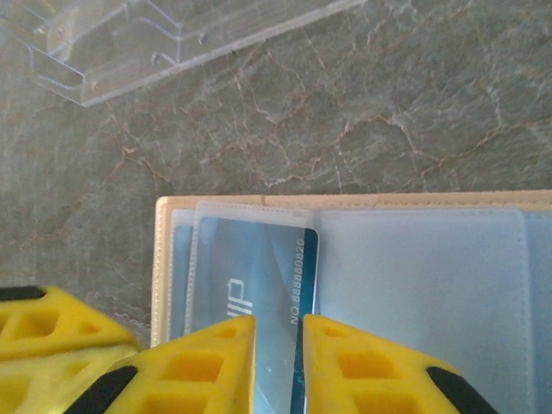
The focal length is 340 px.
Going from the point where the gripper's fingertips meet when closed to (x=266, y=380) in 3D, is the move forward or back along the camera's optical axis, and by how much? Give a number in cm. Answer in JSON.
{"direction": "forward", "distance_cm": 2.3}

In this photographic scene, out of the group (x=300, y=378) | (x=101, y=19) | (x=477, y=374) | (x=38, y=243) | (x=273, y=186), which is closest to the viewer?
(x=477, y=374)

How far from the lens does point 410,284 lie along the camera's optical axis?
0.098m

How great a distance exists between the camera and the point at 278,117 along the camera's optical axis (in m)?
0.133

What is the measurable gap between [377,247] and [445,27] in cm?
7.0

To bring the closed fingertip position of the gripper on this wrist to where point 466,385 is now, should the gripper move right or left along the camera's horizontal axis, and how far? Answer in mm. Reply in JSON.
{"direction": "right", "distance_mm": 32}

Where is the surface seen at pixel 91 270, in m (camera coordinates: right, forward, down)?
(-0.113, 0.201, 0.040)

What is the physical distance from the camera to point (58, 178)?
23.7cm

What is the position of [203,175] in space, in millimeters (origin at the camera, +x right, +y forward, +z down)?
(-34, 153, -13)

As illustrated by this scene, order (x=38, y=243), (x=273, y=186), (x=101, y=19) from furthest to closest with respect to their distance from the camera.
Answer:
(x=38, y=243) → (x=101, y=19) → (x=273, y=186)

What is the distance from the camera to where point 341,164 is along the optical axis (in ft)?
0.380

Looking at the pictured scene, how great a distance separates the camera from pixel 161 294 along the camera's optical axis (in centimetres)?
15.9

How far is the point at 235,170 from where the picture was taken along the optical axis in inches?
5.62

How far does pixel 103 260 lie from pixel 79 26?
0.492 feet

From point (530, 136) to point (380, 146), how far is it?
39 mm

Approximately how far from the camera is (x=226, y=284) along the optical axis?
13.5cm

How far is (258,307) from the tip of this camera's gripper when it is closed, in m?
0.032

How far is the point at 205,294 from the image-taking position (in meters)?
0.141

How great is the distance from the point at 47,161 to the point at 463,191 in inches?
10.88

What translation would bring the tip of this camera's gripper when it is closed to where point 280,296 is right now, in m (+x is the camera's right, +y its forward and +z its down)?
(0.000, 0.025, -0.003)

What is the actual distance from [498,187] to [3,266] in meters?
0.353

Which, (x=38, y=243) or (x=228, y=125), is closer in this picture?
(x=228, y=125)

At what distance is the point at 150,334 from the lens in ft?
0.539

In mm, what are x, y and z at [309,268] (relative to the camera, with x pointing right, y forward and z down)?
(10, 116, 22)

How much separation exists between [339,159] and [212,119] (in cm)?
6.7

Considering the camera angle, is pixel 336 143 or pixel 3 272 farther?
pixel 3 272

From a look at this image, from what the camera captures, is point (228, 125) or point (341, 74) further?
point (228, 125)
